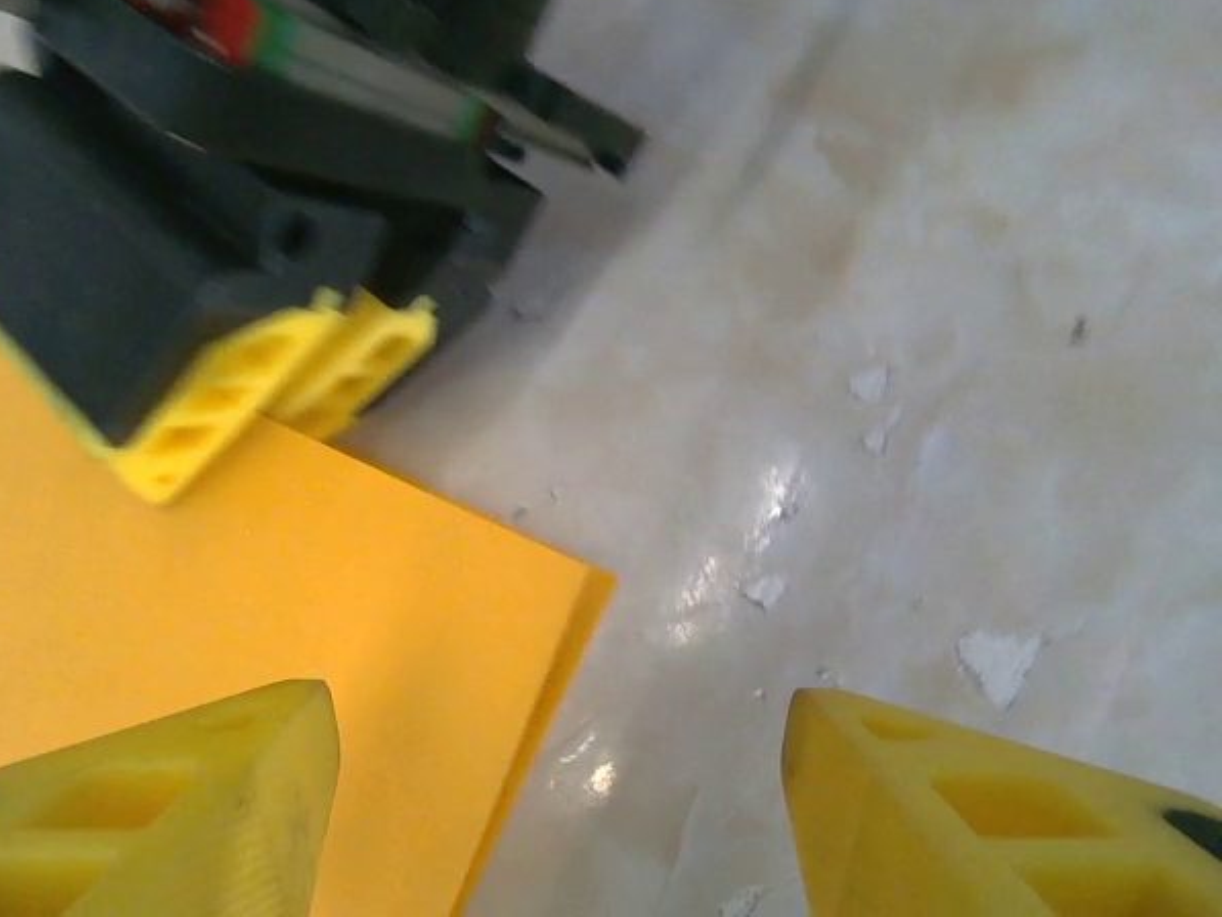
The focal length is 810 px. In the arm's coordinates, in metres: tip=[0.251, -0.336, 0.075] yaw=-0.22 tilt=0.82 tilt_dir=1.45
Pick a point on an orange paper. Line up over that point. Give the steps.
Orange paper: at (82, 610)
Going straight down, the gripper lands at: (593, 731)
Error right in the picture ≈ -0.100 m
Error up in the picture ≈ 0.021 m
Picture right, in the arm's axes = (cos(yaw), sin(yaw)) = (cos(-0.22), sin(-0.22)) = (0.976, -0.218)
Picture up, in the arm's axes = (-sin(yaw), cos(yaw)) = (0.218, 0.976)
Move = error right × picture right + error up × picture up = -0.100 × (0.976, -0.218) + 0.021 × (0.218, 0.976) = (-0.093, 0.042) m
Goal = tip + move = (0.251, -0.336) + (-0.093, 0.042) = (0.158, -0.294) m
Length of the move = √((-0.093)² + 0.042²) = 0.102 m
Lined up to begin with (within 0.02 m)? 0.102 ≥ 0.02, so no
